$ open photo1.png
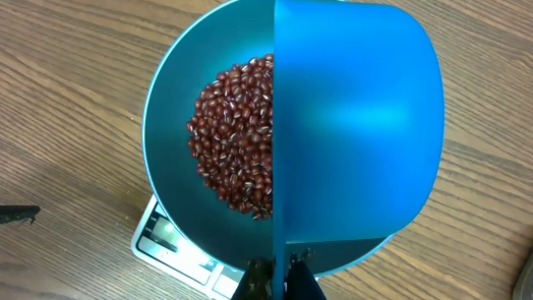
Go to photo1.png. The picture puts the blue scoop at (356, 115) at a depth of 9 centimetres.
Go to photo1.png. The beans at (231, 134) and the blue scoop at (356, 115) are 15 centimetres apart.
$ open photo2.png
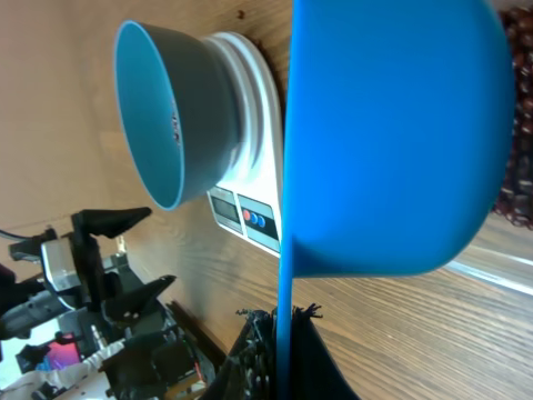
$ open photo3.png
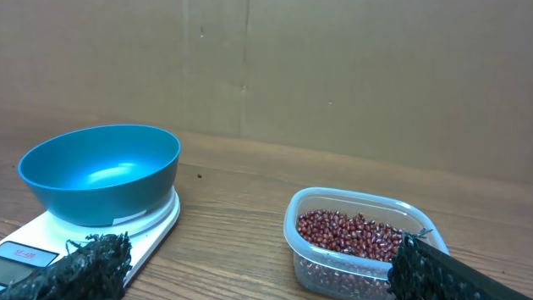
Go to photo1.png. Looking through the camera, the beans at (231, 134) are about 23 centimetres away.
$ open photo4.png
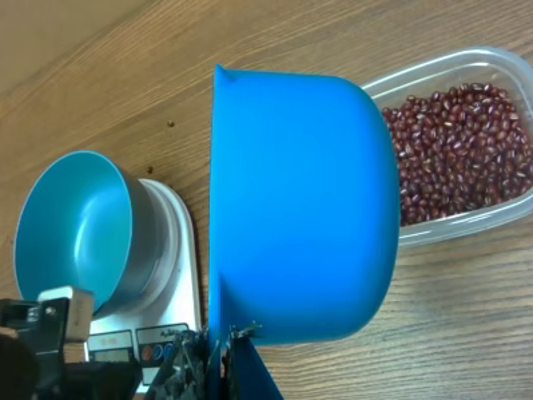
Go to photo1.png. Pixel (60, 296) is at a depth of 30 centimetres.
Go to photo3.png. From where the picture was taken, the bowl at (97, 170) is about 38 centimetres away.
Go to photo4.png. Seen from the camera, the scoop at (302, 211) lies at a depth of 9 centimetres.
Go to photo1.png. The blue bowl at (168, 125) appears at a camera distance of 21 centimetres.
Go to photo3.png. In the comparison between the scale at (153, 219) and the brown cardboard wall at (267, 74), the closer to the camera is the scale.
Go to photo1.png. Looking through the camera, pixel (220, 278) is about 28 centimetres away.
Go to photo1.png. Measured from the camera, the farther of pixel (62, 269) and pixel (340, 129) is pixel (62, 269).
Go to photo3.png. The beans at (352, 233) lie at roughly 31 centimetres from the camera.
